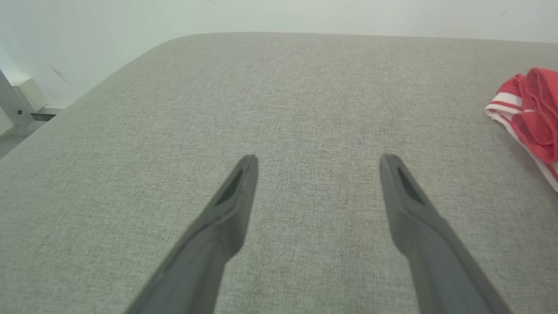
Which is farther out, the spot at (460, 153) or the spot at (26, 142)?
The spot at (26, 142)
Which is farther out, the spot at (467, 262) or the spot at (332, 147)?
The spot at (332, 147)
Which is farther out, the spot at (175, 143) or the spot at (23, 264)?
The spot at (175, 143)
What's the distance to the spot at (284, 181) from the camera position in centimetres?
Approximately 21.8 cm
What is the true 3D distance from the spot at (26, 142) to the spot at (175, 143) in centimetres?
Approximately 17.3 cm
